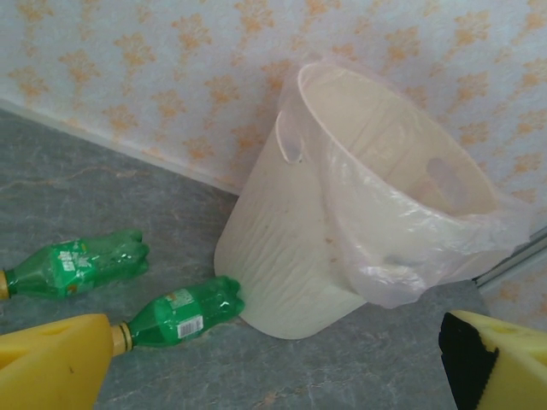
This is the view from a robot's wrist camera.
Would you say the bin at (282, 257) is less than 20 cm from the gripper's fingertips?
no
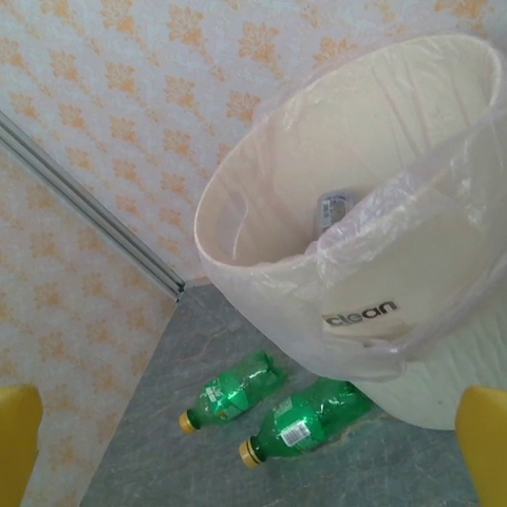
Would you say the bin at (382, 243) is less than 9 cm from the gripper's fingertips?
no
